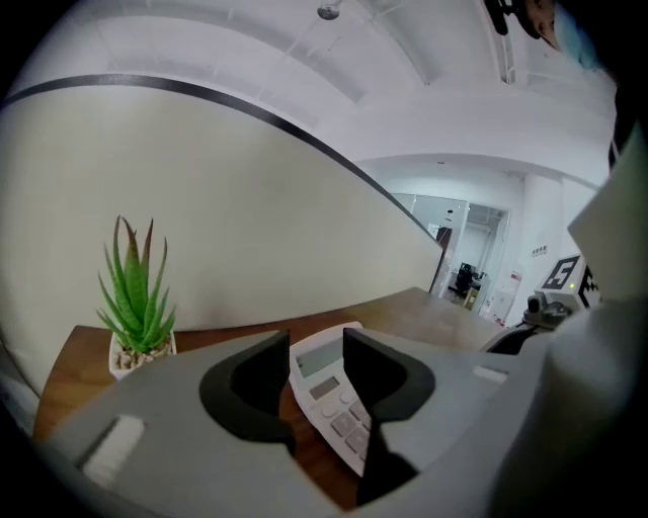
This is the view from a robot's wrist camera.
(1) Please give distance of the surface at (401, 219) from the calculator at (332, 393).
Solution: approximately 40.5 centimeters
(2) I'd like the distance from the camera to the surface at (414, 226).
Solution: approximately 45.6 centimeters
(3) need distance the surface at (273, 200) to the surface at (414, 226)
Solution: approximately 46.4 centimeters
(4) Tell me the distance from the camera to the calculator at (332, 393).
Solution: approximately 10.6 centimeters
(5) How much further away from here is the surface at (387, 253) than the surface at (273, 200)?
Solution: approximately 21.2 centimeters
(6) Please tell me the depth of the surface at (401, 219) as seen from the camera.
Solution: approximately 37.8 centimeters
